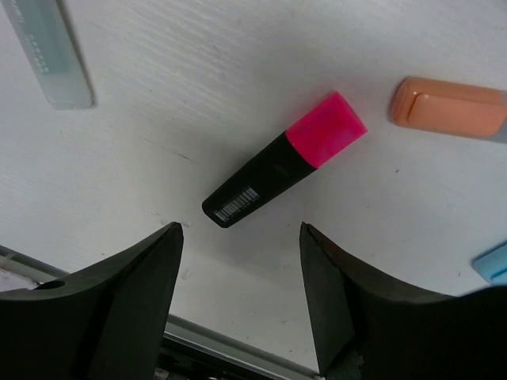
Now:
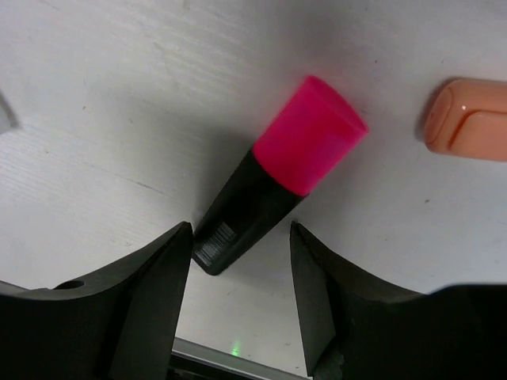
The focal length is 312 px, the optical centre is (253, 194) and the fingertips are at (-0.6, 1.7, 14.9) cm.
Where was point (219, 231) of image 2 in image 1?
[243, 194]
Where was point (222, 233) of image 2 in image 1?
[246, 196]
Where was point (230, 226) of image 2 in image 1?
[255, 190]
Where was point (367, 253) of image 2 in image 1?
[355, 220]
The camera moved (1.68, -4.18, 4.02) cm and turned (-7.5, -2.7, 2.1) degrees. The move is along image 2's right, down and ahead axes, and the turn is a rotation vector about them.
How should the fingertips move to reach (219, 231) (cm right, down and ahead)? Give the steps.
In image 1: (243, 194)
Lens distortion: small
Without the rotation = (243, 194) rotated by (7.5, 2.7, -2.1) degrees = (257, 153)
Shift in y = 153 − 231 = -78 px
Pixels from centre = 153 − 194 = -41 px
Depth = (focal length × move down − pixels from centre × move ahead) ÷ shift = (312 × (-4.18) − (-41) × 4.02) ÷ (-78) = (-1304.16 − (-164.82)) ÷ (-78) = -1139.34 ÷ (-78) = 14.6 cm
Right of the camera = (x − centre x) × depth ÷ focal length = (219 − 253) × 14.6 ÷ 312 = -1.6 cm
Down from the camera = (y − centre y) × depth ÷ focal length = (231 − 194) × 14.6 ÷ 312 = 1.7 cm
Offset = (right, down, depth) − fingertips = (-1.6, 1.7, 14.6) − (-0.6, 1.7, 14.9) = (-1.0, 0.0, -0.3) cm
Is that point where the fingertips would close? yes
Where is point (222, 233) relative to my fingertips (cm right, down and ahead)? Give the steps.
In image 1: (246, 196)
Lens distortion: small
Without the rotation = (246, 196) rotated by (7.5, 2.7, -2.1) degrees = (260, 155)
Shift in y = 155 − 233 = -78 px
Pixels from centre = 155 − 194 = -39 px
Depth = (focal length × move down − pixels from centre × move ahead) ÷ shift = (312 × (-4.18) − (-39) × 4.02) ÷ (-78) = (-1304.16 − (-156.78)) ÷ (-78) = -1147.38 ÷ (-78) = 14.7 cm
Right of the camera = (x − centre x) × depth ÷ focal length = (222 − 253) × 14.7 ÷ 312 = -1.5 cm
Down from the camera = (y − centre y) × depth ÷ focal length = (233 − 194) × 14.7 ÷ 312 = 1.8 cm
Offset = (right, down, depth) − fingertips = (-1.5, 1.8, 14.7) − (-0.6, 1.7, 14.9) = (-0.9, 0.1, -0.2) cm
Is that point where the fingertips would close? yes
